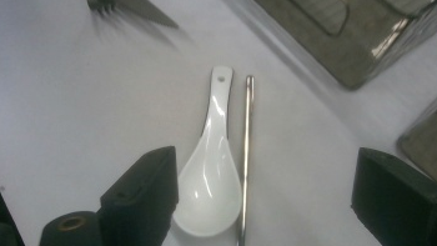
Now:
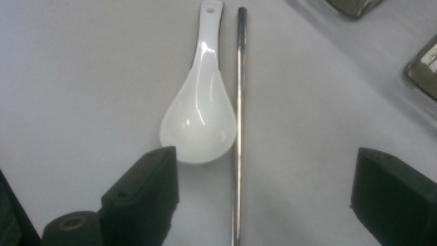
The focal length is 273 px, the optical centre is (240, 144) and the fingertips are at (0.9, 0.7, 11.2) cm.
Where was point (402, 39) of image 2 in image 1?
[396, 110]
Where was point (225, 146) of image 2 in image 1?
[231, 218]
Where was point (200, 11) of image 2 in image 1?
[211, 78]
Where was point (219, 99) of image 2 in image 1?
[226, 170]
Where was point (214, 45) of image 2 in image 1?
[223, 115]
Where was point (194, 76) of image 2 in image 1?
[204, 146]
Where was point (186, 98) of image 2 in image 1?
[196, 166]
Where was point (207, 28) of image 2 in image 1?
[218, 96]
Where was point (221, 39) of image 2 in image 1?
[230, 107]
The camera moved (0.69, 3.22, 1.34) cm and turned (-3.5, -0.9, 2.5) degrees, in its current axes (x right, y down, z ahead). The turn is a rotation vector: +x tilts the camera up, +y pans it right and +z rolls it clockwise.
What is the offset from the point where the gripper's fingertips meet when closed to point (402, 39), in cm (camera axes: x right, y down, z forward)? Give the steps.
Same point in image 1: (396, 110)
Lens distortion: small
Corrected for the turn = (396, 110) rotated by (3.5, 0.9, -2.5) degrees = (401, 85)
Shift in y = 85 - 39 = 46 px
Pixels from centre = 85 - 144 = -59 px
Depth = (focal length · move down - pixels from centre · move ahead) / shift = (273 · 3.22 - (-59) · 1.34) / 46 = (879.06 - (-79.06)) / 46 = 958.12 / 46 = 20.8 cm
Right of the camera ≈ 12.5 cm
Down from the camera ≈ -8.2 cm
Offset = (right, down, depth) - fingertips = (12.5, -8.2, 20.8) - (0.9, 0.7, 11.2) = (11.6, -8.9, 9.6) cm
Between the fingers? no
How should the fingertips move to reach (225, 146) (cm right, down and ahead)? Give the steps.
Same point in image 1: (231, 218)
Lens distortion: small
Corrected for the turn = (231, 218) rotated by (3.5, 0.9, -2.5) degrees = (238, 201)
Shift in y = 201 - 146 = 55 px
Pixels from centre = 201 - 144 = 57 px
Depth = (focal length · move down - pixels from centre · move ahead) / shift = (273 · 3.22 - 57 · 1.34) / 55 = (879.06 - 76.38) / 55 = 802.68 / 55 = 14.6 cm
Right of the camera = (x - centre x) · depth / focal length = (225 - 240) · 14.6 / 273 = -0.8 cm
Down from the camera = (y - centre y) · depth / focal length = (146 - 144) · 14.6 / 273 = 0.1 cm
Offset = (right, down, depth) - fingertips = (-0.8, 0.1, 14.6) - (0.9, 0.7, 11.2) = (-1.7, -0.6, 3.4) cm
Between the fingers? no
